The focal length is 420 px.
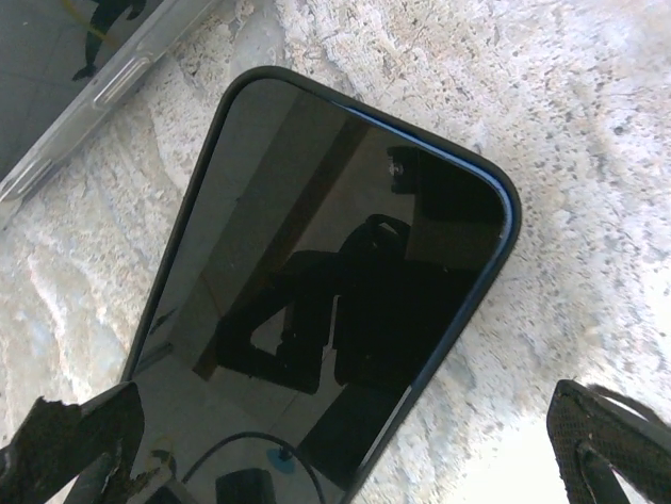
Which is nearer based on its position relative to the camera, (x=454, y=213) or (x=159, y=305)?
(x=454, y=213)

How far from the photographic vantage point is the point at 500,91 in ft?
0.313

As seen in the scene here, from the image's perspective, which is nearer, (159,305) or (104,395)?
(104,395)

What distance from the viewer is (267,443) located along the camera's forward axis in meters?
0.113

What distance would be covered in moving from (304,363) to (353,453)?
0.027 meters

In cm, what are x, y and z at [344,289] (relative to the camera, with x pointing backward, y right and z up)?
(-9.9, 0.2, -0.9)

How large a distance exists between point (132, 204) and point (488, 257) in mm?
99

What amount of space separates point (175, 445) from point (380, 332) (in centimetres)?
7.3

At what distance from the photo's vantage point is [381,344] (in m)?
0.099

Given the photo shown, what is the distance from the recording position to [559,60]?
92 mm

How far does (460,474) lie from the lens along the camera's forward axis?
0.113 metres

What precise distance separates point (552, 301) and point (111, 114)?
0.128 m

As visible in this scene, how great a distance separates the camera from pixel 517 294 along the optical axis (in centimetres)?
10.2

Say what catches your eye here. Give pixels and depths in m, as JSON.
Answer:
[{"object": "dark blue phone case", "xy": [334, 306], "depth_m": 0.100}]

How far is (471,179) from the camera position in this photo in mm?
87

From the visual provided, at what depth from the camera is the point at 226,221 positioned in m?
0.104

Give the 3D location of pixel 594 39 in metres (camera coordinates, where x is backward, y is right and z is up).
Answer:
(-0.090, 0.057, 0.046)
